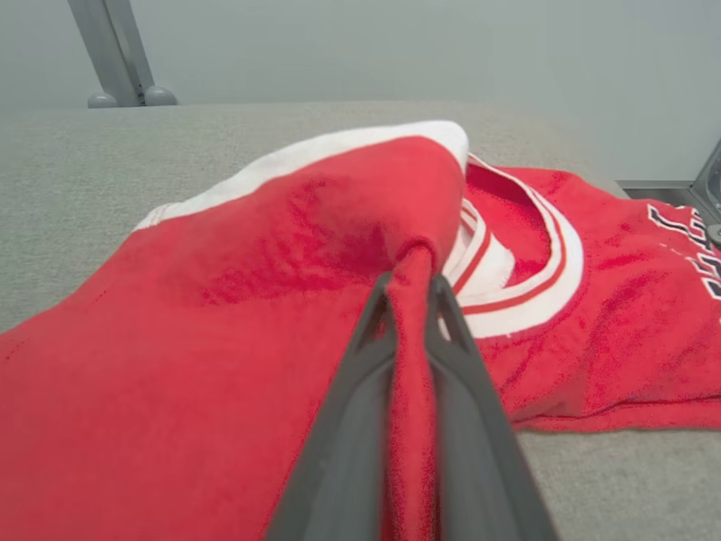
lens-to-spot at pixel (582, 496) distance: 6 inches.
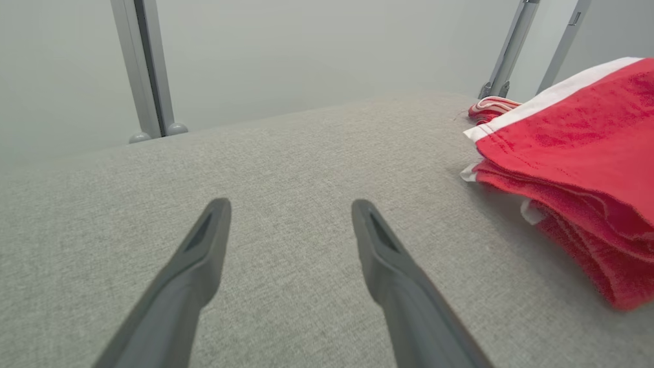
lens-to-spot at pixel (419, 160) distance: 12 inches.
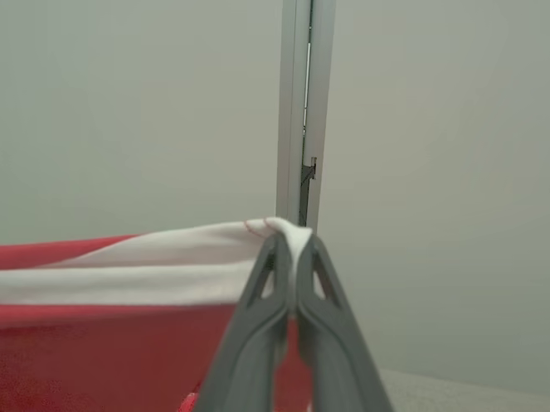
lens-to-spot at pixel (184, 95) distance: 24 inches.
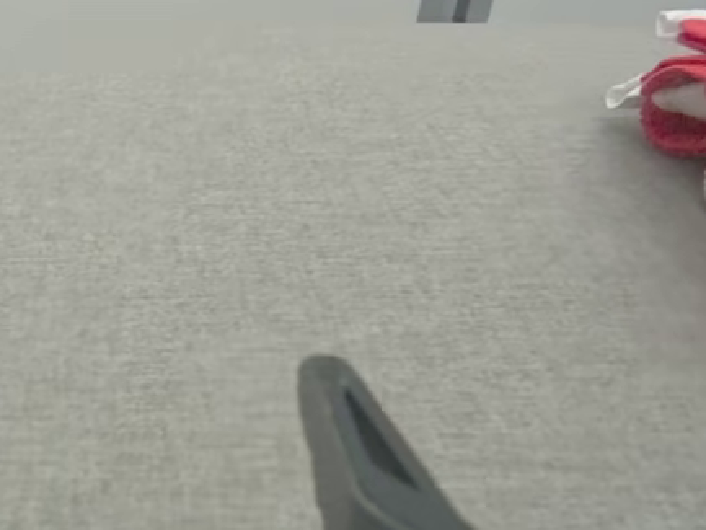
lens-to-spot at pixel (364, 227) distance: 9 inches.
